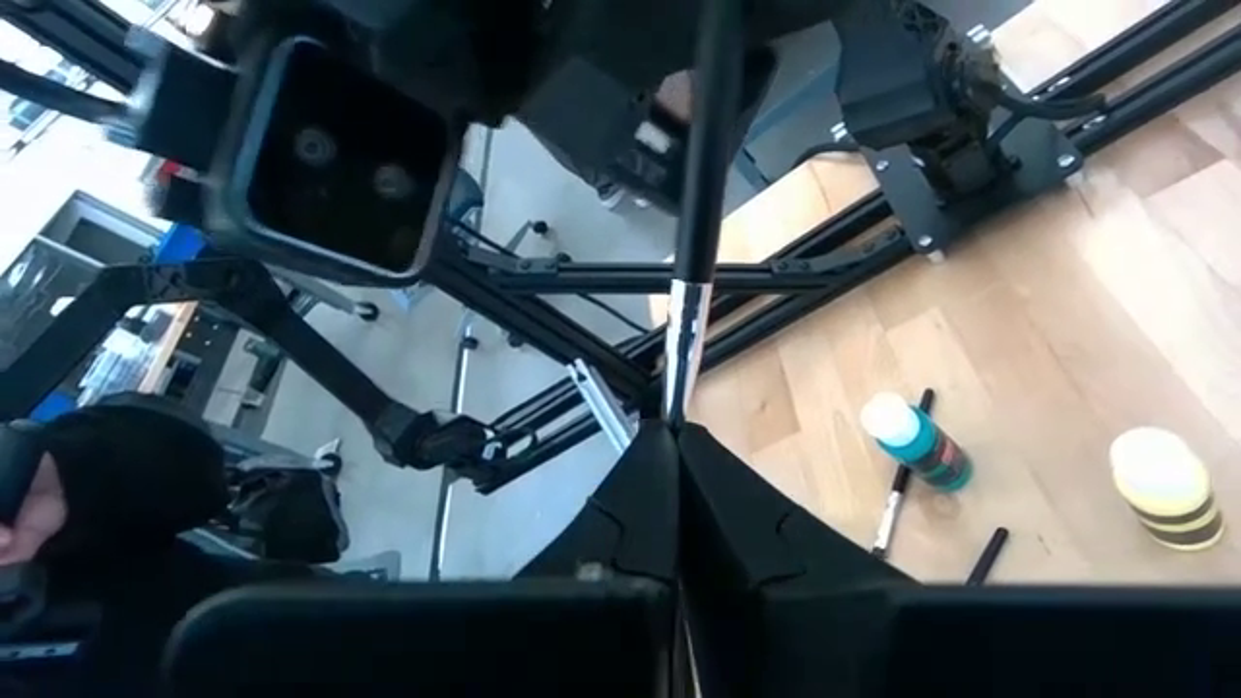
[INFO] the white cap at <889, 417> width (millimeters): 32
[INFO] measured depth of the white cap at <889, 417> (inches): 14.8
